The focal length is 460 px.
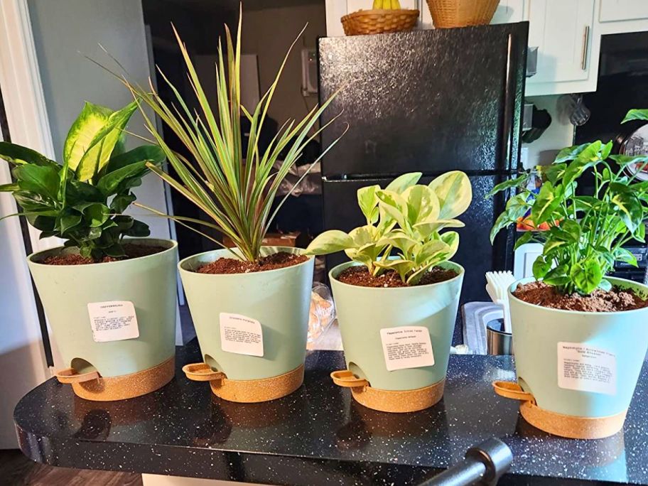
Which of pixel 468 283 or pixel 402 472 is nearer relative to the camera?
pixel 402 472

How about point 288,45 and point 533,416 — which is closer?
point 533,416

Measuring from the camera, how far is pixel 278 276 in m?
0.60

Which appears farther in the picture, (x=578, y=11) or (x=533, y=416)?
(x=578, y=11)

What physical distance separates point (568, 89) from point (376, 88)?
1.02 meters

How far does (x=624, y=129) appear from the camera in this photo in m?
2.35

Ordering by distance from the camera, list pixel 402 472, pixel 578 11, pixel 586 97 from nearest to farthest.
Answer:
pixel 402 472 < pixel 578 11 < pixel 586 97

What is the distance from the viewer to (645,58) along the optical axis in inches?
86.4

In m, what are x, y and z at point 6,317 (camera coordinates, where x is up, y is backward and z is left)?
(-0.29, -1.82, 1.25)

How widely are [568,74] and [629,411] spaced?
189 cm

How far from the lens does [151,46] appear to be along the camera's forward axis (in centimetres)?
304

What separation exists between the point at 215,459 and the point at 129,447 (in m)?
0.11

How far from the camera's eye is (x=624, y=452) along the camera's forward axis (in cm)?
52

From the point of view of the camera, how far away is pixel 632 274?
2.04 meters

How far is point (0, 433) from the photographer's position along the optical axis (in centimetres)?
191

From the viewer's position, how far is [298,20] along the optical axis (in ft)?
11.3

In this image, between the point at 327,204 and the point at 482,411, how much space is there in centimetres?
127

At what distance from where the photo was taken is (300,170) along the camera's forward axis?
321 cm

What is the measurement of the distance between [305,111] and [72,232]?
3.08 metres

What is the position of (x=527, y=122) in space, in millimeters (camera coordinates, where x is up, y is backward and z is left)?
(598, -2309, -1012)

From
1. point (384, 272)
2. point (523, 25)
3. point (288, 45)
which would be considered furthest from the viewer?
point (288, 45)

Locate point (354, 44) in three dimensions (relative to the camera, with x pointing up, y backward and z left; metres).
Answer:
(0.70, -1.64, -0.11)

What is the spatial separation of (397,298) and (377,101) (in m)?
1.27
